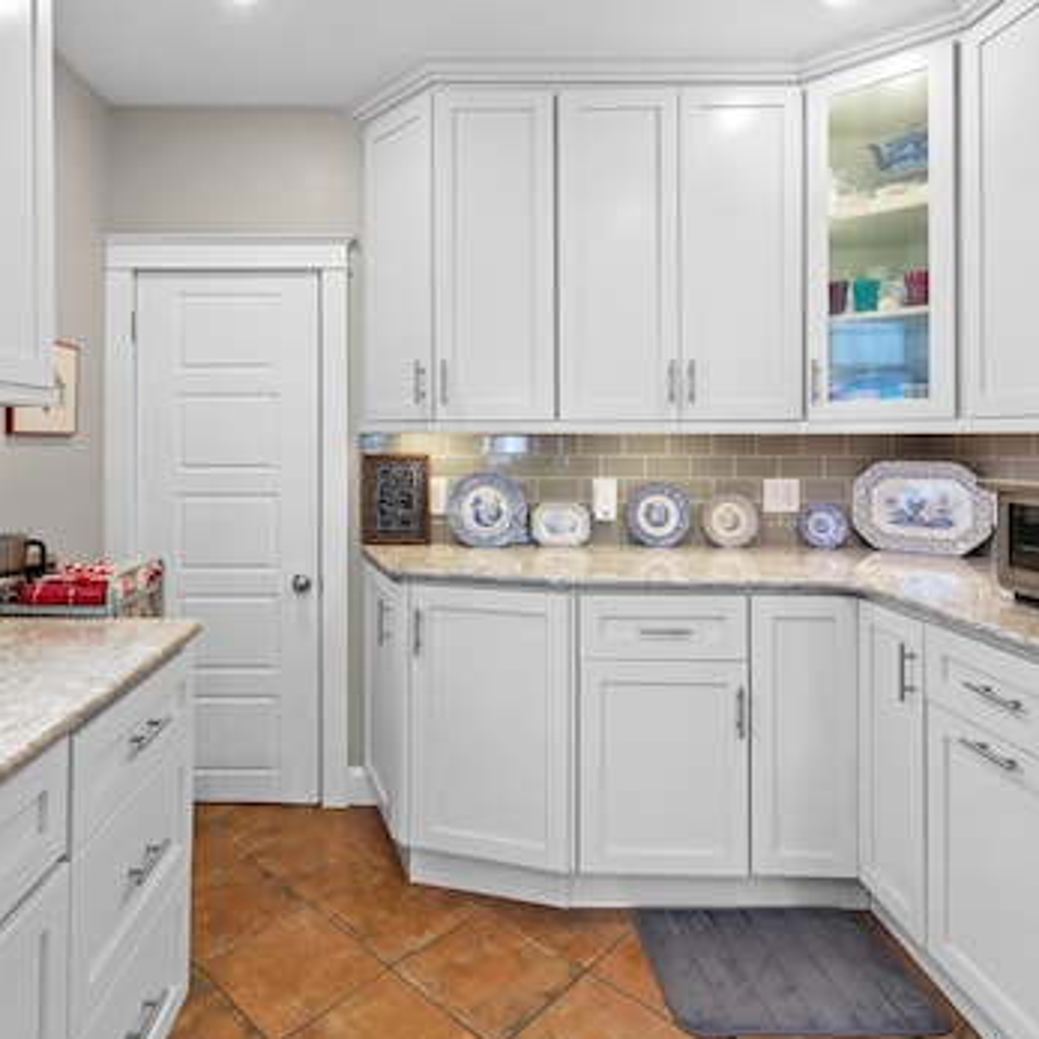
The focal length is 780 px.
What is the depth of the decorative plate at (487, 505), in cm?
284.0
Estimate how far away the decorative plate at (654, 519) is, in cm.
282.2
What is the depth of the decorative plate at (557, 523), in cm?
283.4
